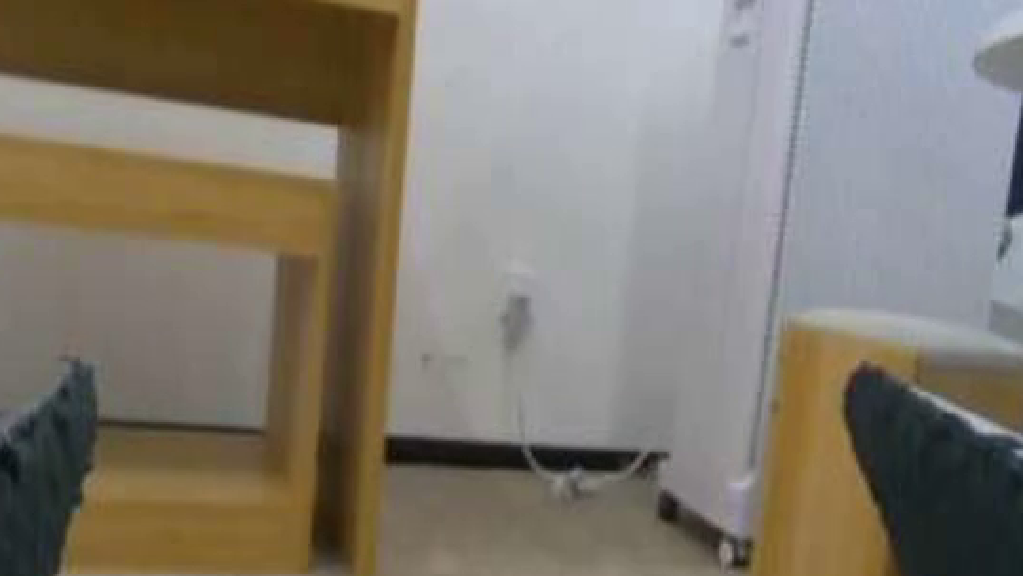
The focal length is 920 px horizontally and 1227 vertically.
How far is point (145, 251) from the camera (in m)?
1.95
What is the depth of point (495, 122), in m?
2.15
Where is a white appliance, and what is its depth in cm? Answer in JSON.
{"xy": [858, 156], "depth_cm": 174.3}
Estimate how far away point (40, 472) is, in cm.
9.3
